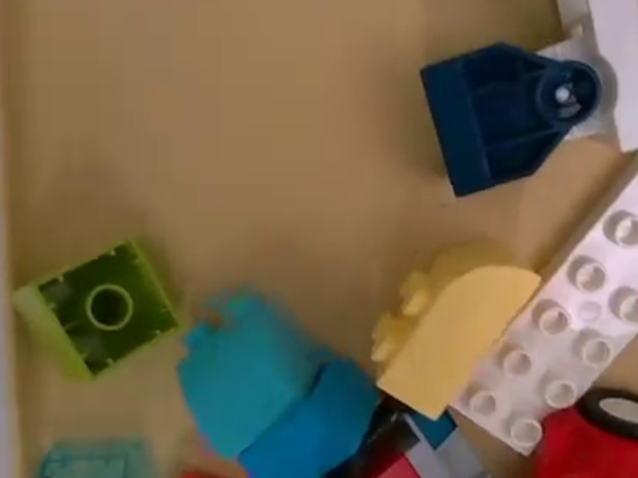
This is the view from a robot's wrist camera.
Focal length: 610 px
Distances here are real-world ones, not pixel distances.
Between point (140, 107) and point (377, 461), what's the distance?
130 mm
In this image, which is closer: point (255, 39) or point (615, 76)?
point (615, 76)
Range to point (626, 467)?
162 mm
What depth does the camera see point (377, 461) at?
182 mm
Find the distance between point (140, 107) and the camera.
189 mm
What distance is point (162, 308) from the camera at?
191 mm
